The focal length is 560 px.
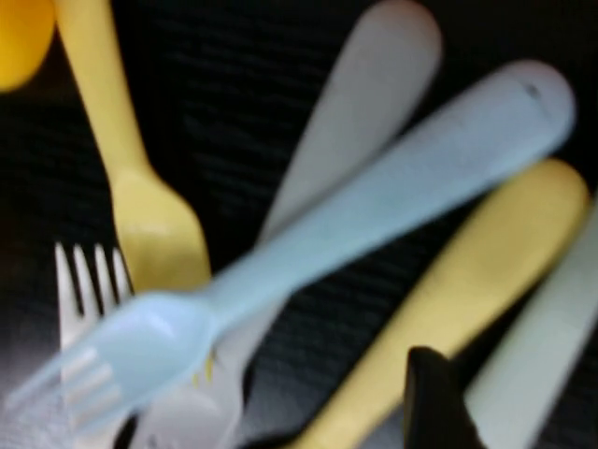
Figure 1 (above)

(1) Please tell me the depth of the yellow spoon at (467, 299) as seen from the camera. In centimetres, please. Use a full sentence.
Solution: The range from the camera to the yellow spoon at (467, 299) is 17 centimeters.
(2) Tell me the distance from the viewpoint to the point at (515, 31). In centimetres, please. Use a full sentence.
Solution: From the viewpoint of this photo, the point at (515, 31) is 16 centimeters away.
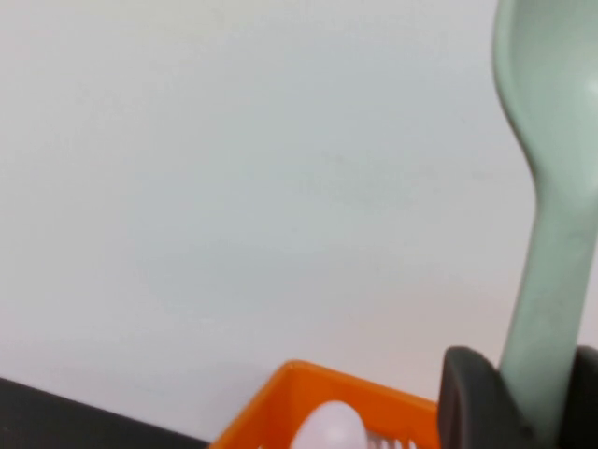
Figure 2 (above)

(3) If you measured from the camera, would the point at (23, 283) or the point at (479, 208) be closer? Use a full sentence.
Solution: When the point at (23, 283) and the point at (479, 208) are compared by distance to the camera, the closer is the point at (479, 208).
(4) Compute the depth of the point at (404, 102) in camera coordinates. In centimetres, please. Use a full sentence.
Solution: By my estimate, the point at (404, 102) is 28 centimeters from the camera.
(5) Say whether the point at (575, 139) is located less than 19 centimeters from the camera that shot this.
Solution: Yes
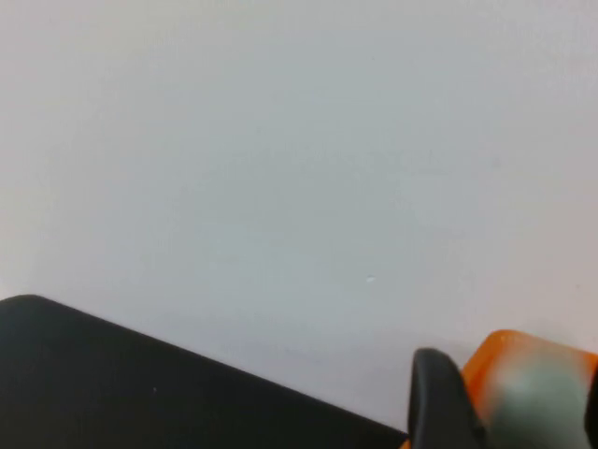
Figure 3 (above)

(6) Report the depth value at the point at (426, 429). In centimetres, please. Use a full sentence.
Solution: In camera coordinates, the point at (426, 429) has a depth of 8 centimeters.
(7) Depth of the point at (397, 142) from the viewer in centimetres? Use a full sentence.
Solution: The point at (397, 142) is at a depth of 26 centimeters.
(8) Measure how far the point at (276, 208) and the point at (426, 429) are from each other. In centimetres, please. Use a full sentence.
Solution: Measured in 3D, the distance from the point at (276, 208) to the point at (426, 429) is 23 centimeters.
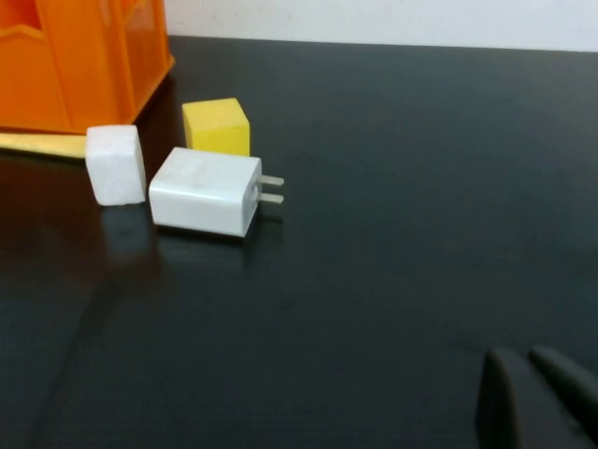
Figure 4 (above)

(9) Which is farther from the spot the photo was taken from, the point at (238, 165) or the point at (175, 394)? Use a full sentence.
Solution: Of the point at (238, 165) and the point at (175, 394), the more distant from the viewpoint is the point at (238, 165).
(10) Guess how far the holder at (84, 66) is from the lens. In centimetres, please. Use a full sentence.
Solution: In camera coordinates, the holder at (84, 66) has a depth of 34 centimeters.
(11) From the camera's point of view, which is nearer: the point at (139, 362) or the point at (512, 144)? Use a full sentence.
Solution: Of the two, the point at (139, 362) and the point at (512, 144), the one nearest the camera is the point at (139, 362).
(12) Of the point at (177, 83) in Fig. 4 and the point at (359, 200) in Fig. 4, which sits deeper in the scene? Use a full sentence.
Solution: In terms of distance to the camera, between the point at (177, 83) in Fig. 4 and the point at (359, 200) in Fig. 4 the larger belongs to the point at (177, 83) in Fig. 4.
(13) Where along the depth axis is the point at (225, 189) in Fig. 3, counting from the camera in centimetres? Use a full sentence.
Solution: The point at (225, 189) in Fig. 3 appears at a camera distance of 32 centimeters.
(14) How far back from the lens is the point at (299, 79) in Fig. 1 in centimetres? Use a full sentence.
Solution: The distance between the lens and the point at (299, 79) in Fig. 1 is 18 centimeters.
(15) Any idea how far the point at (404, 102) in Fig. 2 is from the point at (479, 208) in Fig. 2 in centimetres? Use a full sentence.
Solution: The estimated distance from the point at (479, 208) in Fig. 2 to the point at (404, 102) in Fig. 2 is 7 centimeters.
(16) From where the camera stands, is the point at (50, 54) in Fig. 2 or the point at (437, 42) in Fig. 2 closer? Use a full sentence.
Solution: From the camera's viewpoint, the closer of the point at (50, 54) in Fig. 2 and the point at (437, 42) in Fig. 2 is the point at (437, 42) in Fig. 2.
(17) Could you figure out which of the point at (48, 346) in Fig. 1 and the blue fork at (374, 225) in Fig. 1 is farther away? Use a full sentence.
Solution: Comparing how far the point at (48, 346) in Fig. 1 and the blue fork at (374, 225) in Fig. 1 are from the camera, the farther is the point at (48, 346) in Fig. 1.
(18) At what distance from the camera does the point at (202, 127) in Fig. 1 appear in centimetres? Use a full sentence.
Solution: The z-distance from the camera to the point at (202, 127) in Fig. 1 is 19 centimeters.
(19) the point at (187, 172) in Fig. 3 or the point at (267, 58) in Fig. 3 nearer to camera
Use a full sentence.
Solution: Out of the point at (187, 172) in Fig. 3 and the point at (267, 58) in Fig. 3, closest to the camera is the point at (267, 58) in Fig. 3.
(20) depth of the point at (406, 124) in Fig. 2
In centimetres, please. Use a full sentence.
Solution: The point at (406, 124) in Fig. 2 is at a depth of 28 centimeters.
